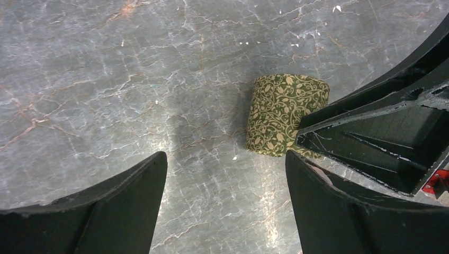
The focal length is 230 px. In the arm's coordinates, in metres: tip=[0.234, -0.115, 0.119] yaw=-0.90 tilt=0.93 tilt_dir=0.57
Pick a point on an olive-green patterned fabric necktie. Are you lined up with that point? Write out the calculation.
Olive-green patterned fabric necktie: pixel (289, 95)
Spot straight below the gripper: (213, 147)
Gap right in the image: about 0.061 m
Gap up in the image: about 0.048 m
Image right, in the arm's axes = (cos(yaw), sin(yaw)) = (cos(-0.90), sin(-0.90)) = (0.622, -0.783)
Image up, in the arm's axes = (-sin(yaw), cos(yaw)) = (0.783, 0.622)
Move = gap right * image right + gap up * image up = 0.061 * (0.622, -0.783) + 0.048 * (0.783, 0.622) = (0.076, -0.018) m
Goal = tip + move = (0.234, -0.115) + (0.076, -0.018) = (0.310, -0.133) m
Distance to move = sqrt(0.076^2 + (-0.018)^2) = 0.078 m
Lined up (within 0.02 m)? 0.078 >= 0.02, so no
